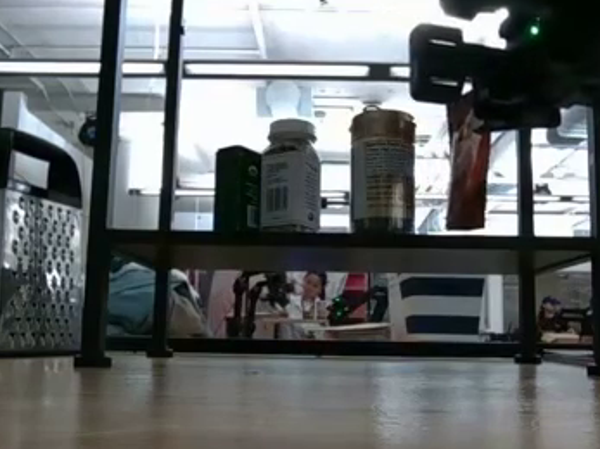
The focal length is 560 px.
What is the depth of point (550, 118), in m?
0.431
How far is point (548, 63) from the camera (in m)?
0.350
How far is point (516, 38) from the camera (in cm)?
38.2
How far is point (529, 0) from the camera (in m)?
0.299
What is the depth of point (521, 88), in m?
0.387
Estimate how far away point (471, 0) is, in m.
0.305
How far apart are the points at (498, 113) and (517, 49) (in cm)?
5.4
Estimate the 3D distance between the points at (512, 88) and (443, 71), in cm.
5.1
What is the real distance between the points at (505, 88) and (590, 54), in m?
0.072
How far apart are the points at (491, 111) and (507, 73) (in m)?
0.034
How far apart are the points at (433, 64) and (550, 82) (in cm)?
7.7
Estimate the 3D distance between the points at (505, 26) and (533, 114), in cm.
7.1
